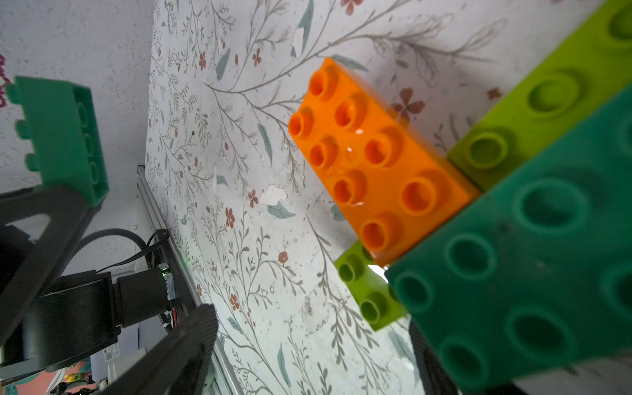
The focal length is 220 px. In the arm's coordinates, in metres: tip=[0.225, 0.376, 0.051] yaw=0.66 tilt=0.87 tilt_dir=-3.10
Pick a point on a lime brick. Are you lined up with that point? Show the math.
Lime brick: at (369, 290)
Going straight down, the gripper lands at: (358, 293)
Error right in the image ≈ 0.018 m
Error up in the image ≈ 0.013 m
Image right, in the arm's axes = (cos(yaw), sin(yaw)) = (cos(0.66), sin(0.66)) = (0.790, 0.613)
Image up, in the arm's axes = (-sin(yaw), cos(yaw)) = (-0.613, 0.790)
Move = error right × image right + error up × image up = 0.018 × (0.790, 0.613) + 0.013 × (-0.613, 0.790) = (0.006, 0.021) m
Target = tip + move = (0.225, 0.376) + (0.006, 0.021) = (0.231, 0.397) m
Distance to move = √(0.006² + 0.021²) = 0.022 m
Lined up (within 0.02 m)? 0.022 ≥ 0.02, so no
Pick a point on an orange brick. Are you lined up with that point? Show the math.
Orange brick: at (372, 160)
Going straight down, the gripper lands at: (358, 293)
Error right in the image ≈ 0.030 m
Error up in the image ≈ 0.060 m
Image right, in the arm's axes = (cos(yaw), sin(yaw)) = (cos(0.66), sin(0.66)) = (0.790, 0.613)
Image up, in the arm's axes = (-sin(yaw), cos(yaw)) = (-0.613, 0.790)
Move = error right × image right + error up × image up = 0.030 × (0.790, 0.613) + 0.060 × (-0.613, 0.790) = (-0.013, 0.066) m
Target = tip + move = (0.225, 0.376) + (-0.013, 0.066) = (0.212, 0.442) m
Distance to move = √((-0.013)² + 0.066²) = 0.067 m
Lined up (within 0.02 m)? 0.067 ≥ 0.02, so no
